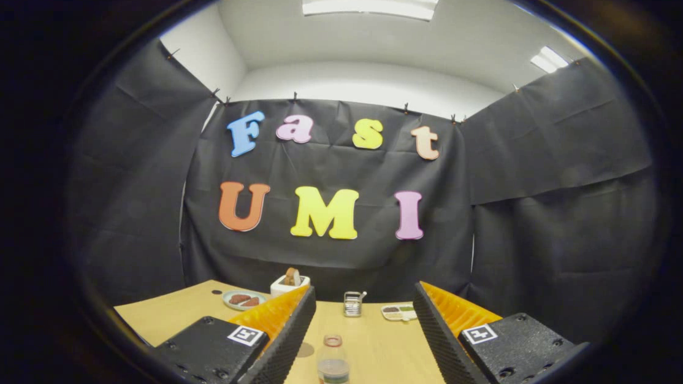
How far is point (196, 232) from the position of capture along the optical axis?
3.317 feet

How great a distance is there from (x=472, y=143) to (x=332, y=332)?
147.8cm

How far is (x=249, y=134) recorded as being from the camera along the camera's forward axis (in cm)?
129.3

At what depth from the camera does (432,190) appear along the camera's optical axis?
110.1cm

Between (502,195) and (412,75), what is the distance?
5.600 ft

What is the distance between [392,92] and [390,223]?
134.0cm

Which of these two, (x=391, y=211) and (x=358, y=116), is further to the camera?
(x=358, y=116)

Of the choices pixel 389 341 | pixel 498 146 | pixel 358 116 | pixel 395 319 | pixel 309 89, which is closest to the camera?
pixel 389 341

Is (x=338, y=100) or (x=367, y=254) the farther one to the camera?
(x=338, y=100)

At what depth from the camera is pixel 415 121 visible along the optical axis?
53.08 inches

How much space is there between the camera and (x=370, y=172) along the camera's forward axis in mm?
1180

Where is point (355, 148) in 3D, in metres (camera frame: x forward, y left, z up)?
(1.240, -0.086, 0.314)

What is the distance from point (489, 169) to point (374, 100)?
1.086 metres

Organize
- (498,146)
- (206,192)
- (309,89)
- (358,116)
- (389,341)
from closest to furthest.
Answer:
(389,341) < (498,146) < (206,192) < (358,116) < (309,89)

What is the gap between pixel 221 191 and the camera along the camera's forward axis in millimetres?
1136

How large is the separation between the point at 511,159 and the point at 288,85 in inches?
74.24

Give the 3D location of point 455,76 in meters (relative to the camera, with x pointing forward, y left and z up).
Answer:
(1.774, -1.308, 1.676)

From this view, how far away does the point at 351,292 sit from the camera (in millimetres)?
772

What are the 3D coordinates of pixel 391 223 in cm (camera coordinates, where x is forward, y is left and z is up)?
(104.1, -26.7, -19.2)

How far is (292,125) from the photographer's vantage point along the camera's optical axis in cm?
131.1

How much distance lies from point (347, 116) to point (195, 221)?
129.6cm

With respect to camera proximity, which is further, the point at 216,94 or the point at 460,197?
the point at 216,94

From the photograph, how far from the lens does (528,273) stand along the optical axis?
1.793ft
